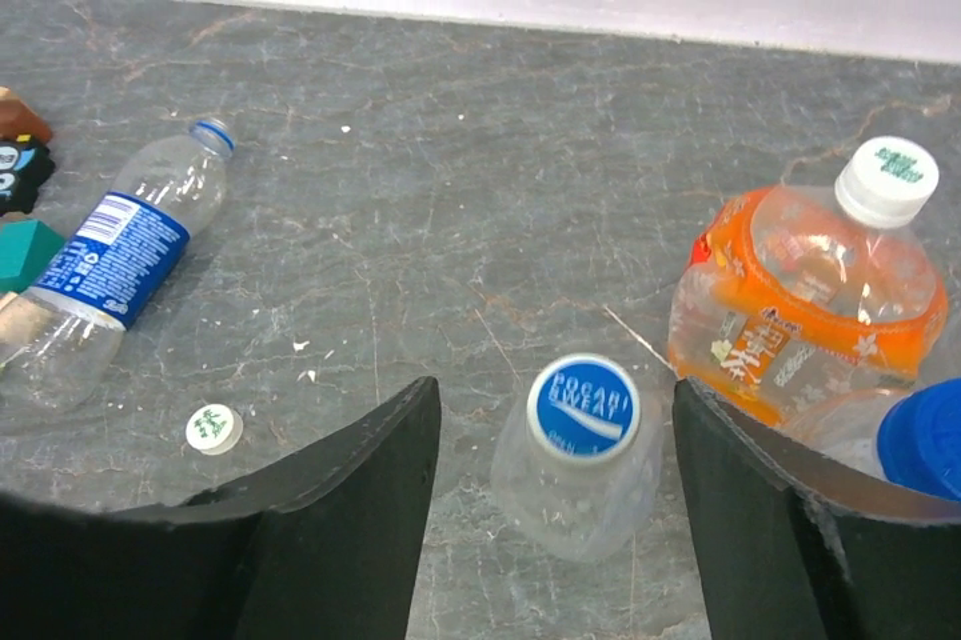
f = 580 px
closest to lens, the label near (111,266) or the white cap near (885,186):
The white cap
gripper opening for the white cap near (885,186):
29 millimeters
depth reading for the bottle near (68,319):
372 millimeters
